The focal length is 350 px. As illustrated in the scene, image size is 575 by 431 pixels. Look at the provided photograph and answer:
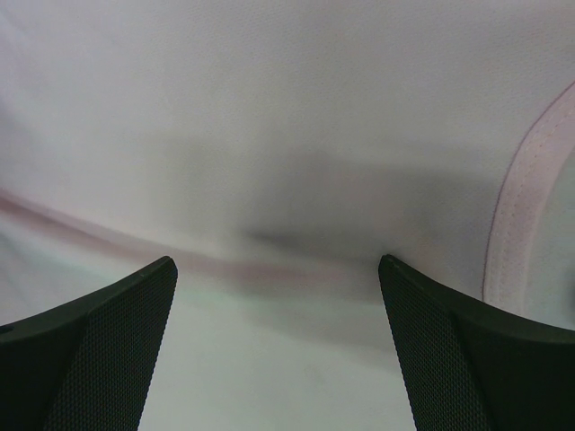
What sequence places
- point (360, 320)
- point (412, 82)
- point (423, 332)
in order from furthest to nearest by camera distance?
point (360, 320) > point (412, 82) > point (423, 332)

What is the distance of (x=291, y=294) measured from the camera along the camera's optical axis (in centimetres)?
17.4

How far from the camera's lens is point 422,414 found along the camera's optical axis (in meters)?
0.103

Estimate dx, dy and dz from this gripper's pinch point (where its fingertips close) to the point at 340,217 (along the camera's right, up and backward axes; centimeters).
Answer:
(2.7, 1.9, -0.2)

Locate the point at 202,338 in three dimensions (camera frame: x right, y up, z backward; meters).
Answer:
(-0.052, -0.072, -0.208)

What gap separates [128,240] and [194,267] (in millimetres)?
44

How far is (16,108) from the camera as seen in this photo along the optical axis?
195mm

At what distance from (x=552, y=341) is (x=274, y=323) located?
14.3 centimetres

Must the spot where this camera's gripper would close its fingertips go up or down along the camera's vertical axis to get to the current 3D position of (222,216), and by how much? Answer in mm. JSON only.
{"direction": "up", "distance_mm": 20}

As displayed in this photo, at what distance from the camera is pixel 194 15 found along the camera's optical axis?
14.2cm

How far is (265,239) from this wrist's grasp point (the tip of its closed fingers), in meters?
0.022

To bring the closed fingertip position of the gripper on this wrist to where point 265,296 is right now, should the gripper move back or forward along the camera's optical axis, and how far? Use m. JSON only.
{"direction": "forward", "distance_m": 0.032}

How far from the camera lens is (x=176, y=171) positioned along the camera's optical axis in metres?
0.172

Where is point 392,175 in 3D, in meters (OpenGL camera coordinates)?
(0.040, 0.016, -0.138)

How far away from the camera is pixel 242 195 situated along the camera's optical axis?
0.538 feet

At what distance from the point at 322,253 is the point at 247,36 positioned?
3.77 inches

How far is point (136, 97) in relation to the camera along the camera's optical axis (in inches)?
6.51

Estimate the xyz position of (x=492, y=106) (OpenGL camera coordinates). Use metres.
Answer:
(0.068, 0.037, -0.118)

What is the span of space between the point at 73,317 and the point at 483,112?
0.452ft

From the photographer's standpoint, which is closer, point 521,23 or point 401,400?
point 521,23

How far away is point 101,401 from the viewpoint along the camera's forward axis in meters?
0.091

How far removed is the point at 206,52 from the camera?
0.146 metres

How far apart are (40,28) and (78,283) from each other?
0.493 ft

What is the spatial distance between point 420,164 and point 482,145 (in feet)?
0.071

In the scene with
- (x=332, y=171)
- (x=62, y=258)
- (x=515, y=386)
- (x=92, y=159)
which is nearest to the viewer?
(x=515, y=386)

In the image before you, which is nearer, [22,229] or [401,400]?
[401,400]

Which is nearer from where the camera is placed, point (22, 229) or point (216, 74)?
point (216, 74)
